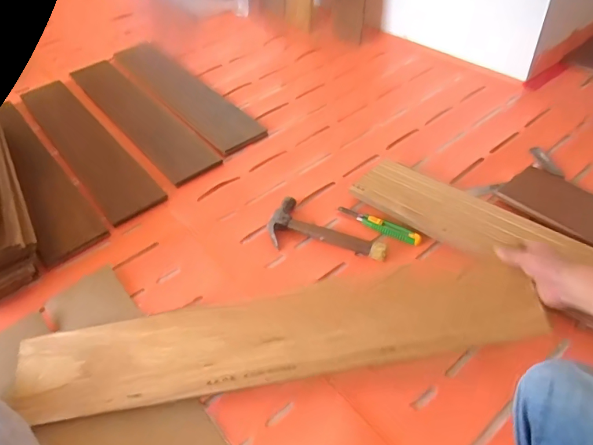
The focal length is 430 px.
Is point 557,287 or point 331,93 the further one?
point 331,93

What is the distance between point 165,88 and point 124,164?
0.397m

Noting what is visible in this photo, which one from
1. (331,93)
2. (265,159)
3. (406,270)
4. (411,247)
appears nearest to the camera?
(406,270)

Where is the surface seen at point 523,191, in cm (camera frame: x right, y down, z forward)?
(51.5, -7.0, 98.2)

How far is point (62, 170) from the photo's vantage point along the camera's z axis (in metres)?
1.263

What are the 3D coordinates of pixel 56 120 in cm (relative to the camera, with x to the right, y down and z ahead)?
(-83.6, -35.6, 150.9)

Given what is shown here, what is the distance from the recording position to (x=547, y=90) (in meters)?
1.218

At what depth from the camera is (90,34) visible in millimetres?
1829

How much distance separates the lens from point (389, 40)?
1.642m

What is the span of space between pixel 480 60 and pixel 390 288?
1.363m

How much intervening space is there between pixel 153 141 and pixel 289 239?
0.605m

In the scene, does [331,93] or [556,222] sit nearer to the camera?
[556,222]

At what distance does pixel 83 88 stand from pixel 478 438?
1.651 metres

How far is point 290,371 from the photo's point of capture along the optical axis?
70.4 cm

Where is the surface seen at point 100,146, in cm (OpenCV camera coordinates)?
(-61.1, -23.6, 135.1)

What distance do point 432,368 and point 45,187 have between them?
1.100m

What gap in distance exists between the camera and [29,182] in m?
1.222

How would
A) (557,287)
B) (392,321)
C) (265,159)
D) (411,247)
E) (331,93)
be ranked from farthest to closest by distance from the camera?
1. (331,93)
2. (265,159)
3. (411,247)
4. (392,321)
5. (557,287)

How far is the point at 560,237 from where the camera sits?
33.64 inches

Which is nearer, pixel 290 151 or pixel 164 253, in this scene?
pixel 164 253

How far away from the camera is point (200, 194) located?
113.6 centimetres

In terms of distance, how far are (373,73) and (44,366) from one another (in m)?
1.195

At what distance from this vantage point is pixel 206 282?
3.055ft
